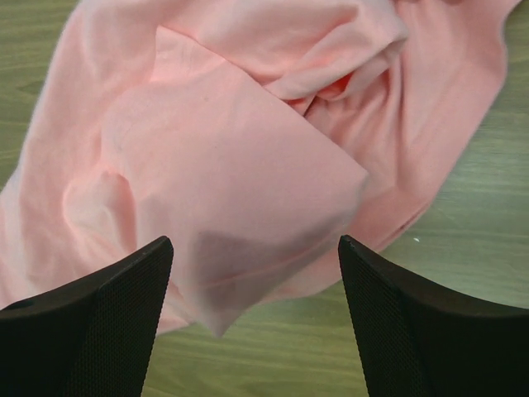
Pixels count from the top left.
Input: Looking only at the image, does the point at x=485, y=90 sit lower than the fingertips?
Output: no
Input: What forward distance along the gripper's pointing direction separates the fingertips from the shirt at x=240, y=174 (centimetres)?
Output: 4.6
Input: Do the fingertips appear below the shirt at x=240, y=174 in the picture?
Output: yes
